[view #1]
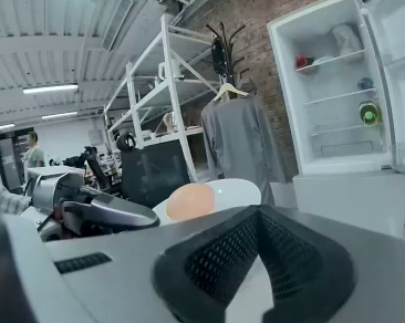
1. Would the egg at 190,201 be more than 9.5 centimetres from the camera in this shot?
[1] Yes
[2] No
[1]
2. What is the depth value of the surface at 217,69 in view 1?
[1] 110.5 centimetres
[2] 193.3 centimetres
[1]
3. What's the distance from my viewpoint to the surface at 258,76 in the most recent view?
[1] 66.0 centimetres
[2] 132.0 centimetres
[2]
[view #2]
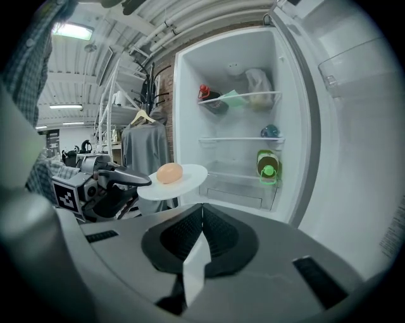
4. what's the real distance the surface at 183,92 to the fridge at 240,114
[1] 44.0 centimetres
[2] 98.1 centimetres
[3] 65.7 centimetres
[1]
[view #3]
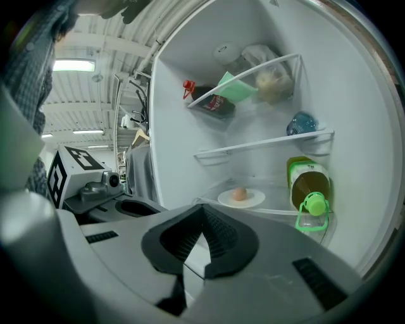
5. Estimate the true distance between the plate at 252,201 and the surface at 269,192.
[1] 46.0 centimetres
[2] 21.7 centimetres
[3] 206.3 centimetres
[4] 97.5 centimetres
[2]
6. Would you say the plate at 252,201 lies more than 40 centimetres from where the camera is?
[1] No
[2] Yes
[1]
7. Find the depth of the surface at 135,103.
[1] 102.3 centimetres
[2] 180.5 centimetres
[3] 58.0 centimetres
[1]
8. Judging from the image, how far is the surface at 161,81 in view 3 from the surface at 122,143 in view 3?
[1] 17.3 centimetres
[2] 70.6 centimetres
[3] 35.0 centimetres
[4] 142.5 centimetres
[4]
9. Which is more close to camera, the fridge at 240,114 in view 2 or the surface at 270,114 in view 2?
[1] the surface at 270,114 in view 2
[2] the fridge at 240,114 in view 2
[1]
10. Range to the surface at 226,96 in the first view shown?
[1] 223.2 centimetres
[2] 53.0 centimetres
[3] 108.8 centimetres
[3]
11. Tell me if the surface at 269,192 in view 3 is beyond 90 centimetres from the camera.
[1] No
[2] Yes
[1]
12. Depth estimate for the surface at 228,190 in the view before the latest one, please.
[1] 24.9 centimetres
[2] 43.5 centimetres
[2]
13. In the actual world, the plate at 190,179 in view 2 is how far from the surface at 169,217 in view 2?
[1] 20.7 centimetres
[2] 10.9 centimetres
[2]
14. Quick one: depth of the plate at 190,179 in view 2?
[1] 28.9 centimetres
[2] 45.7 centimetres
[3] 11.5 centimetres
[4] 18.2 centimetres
[4]
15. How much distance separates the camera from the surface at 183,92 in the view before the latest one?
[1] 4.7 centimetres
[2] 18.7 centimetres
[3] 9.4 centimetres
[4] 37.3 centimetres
[4]
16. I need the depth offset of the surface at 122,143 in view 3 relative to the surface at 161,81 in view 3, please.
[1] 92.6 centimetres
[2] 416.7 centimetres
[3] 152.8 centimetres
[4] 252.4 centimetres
[1]
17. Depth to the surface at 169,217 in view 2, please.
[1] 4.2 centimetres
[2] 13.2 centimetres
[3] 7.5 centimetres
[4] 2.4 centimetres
[3]
